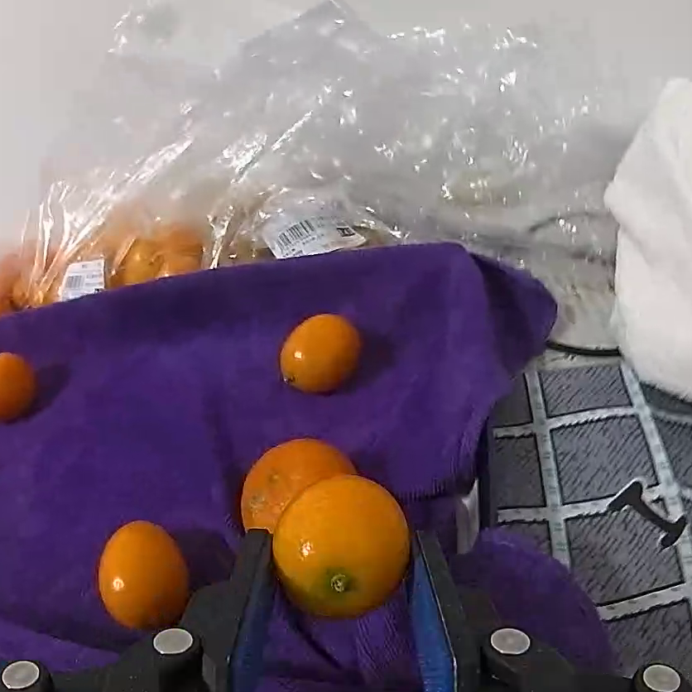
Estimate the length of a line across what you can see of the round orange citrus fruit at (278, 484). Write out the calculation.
Real span ≈ 3.6 cm
Opposite edges: (241, 511), (332, 447)
Span in the image = sqrt((332 - 241)^2 + (511 - 447)^2) = 111 px
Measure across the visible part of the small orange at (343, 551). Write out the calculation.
Real span ≈ 3.0 cm
Opposite edges: (311, 487), (372, 609)
Span in the image = sqrt((372 - 311)^2 + (609 - 487)^2) = 136 px
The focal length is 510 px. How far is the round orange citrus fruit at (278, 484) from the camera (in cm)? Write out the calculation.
Distance = focal length * real span / span in the image = 510 * 3.6 / 111 = 16.5 cm
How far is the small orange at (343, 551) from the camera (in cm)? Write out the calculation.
Distance = focal length * real span / span in the image = 510 * 3.0 / 136 = 11.2 cm
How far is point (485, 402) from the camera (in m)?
0.161
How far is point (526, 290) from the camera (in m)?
0.217
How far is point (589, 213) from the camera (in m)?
0.270
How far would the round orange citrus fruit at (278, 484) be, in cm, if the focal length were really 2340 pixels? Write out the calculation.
Distance = focal length * real span / span in the image = 2340 * 3.6 / 111 = 75.9 cm
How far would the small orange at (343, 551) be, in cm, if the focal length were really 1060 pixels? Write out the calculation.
Distance = focal length * real span / span in the image = 1060 * 3.0 / 136 = 23.4 cm
